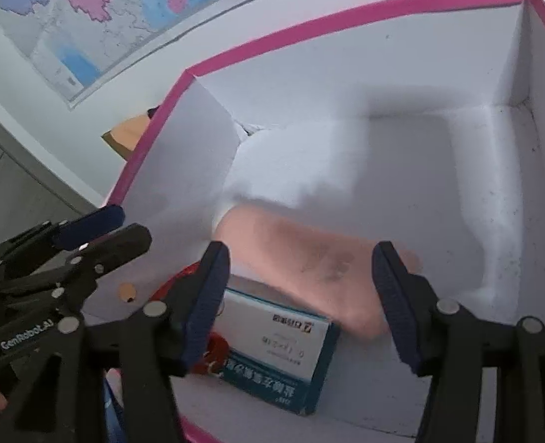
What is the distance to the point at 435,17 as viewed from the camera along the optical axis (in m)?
0.135

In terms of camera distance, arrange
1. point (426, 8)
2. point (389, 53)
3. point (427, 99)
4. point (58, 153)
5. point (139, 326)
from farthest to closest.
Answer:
point (58, 153), point (427, 99), point (389, 53), point (426, 8), point (139, 326)

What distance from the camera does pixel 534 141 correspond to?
0.488ft

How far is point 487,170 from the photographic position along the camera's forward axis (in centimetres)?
16.7

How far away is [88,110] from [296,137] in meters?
0.525

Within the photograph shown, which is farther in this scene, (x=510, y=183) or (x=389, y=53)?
(x=389, y=53)

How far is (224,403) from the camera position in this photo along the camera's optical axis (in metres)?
0.152

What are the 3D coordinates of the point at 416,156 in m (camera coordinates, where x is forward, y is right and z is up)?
(0.205, 0.106, 0.046)

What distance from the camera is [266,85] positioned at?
0.249 m

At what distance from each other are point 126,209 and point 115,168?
2.328 ft

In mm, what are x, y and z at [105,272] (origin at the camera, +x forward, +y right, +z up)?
(150, -92, -31)

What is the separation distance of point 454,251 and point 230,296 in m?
0.157

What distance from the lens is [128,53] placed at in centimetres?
34.1

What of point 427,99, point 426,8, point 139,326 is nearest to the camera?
point 139,326

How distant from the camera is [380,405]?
14.9 cm

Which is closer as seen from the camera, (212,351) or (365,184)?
(212,351)

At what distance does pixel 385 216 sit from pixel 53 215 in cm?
145.9

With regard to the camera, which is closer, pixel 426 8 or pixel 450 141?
pixel 426 8

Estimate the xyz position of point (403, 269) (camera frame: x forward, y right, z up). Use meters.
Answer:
(0.087, 0.039, -0.016)

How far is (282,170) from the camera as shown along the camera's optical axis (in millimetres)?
277

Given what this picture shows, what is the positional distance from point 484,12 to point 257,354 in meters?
0.256

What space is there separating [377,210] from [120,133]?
47.0 centimetres

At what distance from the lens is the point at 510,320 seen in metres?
0.126
